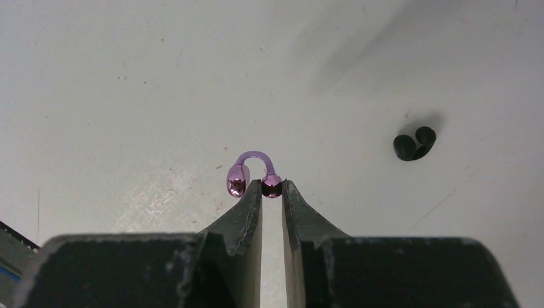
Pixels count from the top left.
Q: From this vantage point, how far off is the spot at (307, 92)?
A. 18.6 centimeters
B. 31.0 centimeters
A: A
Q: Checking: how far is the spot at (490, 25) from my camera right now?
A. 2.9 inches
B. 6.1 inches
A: B
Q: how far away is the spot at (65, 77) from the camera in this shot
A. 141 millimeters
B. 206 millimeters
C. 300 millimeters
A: B
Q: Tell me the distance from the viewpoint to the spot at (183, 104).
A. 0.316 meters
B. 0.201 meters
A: B
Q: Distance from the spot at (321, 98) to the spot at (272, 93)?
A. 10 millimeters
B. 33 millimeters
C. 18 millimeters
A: B
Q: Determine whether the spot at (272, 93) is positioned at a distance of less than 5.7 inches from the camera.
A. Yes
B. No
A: B
